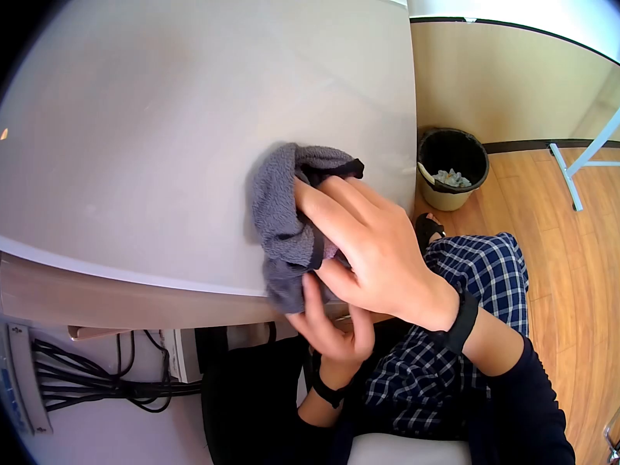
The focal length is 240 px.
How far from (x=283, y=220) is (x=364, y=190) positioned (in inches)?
2.46

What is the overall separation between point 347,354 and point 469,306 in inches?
4.74

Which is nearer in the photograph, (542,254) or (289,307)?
(289,307)

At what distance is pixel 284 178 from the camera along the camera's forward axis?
0.125 meters

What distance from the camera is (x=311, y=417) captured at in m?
0.285

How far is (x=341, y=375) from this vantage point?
25.1 cm

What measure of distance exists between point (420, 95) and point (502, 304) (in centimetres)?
67.5

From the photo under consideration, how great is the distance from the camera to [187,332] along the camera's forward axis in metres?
0.382

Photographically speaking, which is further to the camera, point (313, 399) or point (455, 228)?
point (455, 228)

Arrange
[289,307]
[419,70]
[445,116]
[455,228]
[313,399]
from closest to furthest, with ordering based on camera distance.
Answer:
[289,307]
[313,399]
[419,70]
[445,116]
[455,228]

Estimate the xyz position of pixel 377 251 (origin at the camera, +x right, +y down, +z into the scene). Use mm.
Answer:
(39, 11, 136)

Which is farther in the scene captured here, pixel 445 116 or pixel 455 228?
pixel 455 228

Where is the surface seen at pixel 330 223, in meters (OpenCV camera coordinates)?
(0.012, -0.005, 0.136)

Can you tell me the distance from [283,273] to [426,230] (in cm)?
78.0

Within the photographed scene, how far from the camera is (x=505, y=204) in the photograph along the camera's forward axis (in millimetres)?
853

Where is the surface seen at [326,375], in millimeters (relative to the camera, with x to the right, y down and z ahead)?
(16, 177, 260)

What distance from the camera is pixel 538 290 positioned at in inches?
26.31

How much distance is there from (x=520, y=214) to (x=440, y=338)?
1104 millimetres

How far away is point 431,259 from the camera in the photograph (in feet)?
2.051

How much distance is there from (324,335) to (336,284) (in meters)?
0.055

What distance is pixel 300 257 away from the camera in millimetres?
135

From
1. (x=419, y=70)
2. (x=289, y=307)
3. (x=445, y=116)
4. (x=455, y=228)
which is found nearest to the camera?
(x=289, y=307)

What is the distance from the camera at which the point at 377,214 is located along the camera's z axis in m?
0.145
